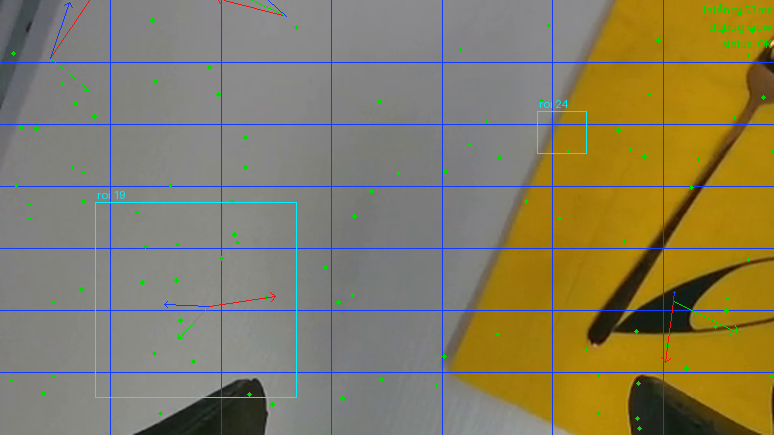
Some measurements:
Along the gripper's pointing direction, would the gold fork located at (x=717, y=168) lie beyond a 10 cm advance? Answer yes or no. Yes.
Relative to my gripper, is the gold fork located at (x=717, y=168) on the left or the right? Right.
